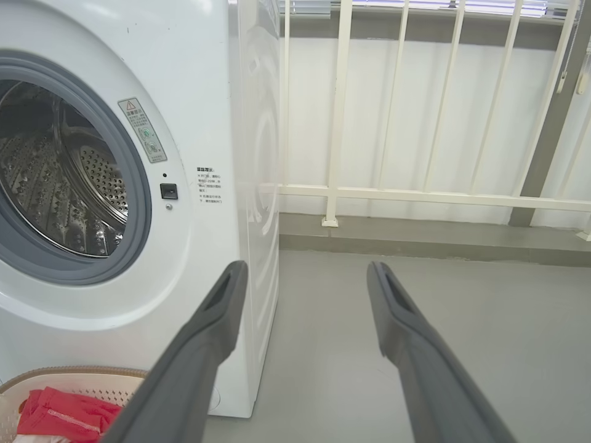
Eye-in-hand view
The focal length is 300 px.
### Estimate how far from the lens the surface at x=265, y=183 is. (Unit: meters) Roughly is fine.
about 0.60 m

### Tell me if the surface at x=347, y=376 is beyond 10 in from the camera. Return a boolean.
true

